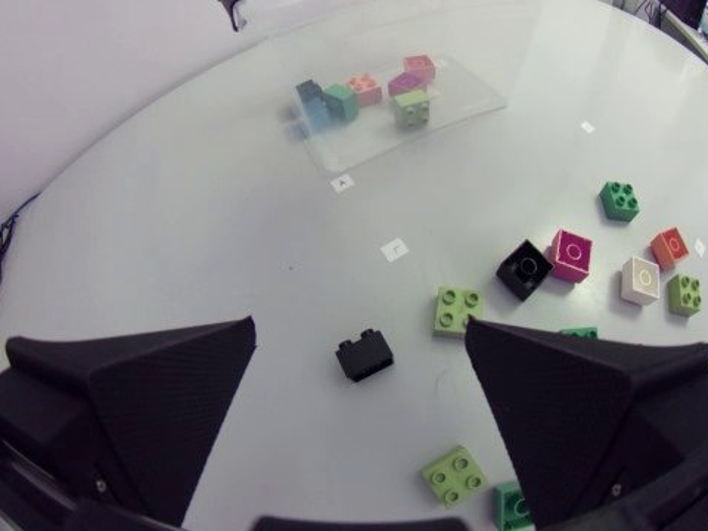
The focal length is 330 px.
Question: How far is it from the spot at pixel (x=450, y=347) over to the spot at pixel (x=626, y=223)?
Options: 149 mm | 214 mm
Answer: 214 mm

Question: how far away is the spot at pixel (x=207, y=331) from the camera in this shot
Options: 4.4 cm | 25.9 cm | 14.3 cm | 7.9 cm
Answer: 7.9 cm

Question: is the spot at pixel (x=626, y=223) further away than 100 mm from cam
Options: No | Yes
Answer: Yes

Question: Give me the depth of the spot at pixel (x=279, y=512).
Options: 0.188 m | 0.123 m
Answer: 0.188 m

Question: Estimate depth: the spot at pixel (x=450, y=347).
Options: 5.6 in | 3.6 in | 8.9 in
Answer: 8.9 in

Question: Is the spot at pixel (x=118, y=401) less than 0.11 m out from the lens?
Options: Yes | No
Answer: Yes

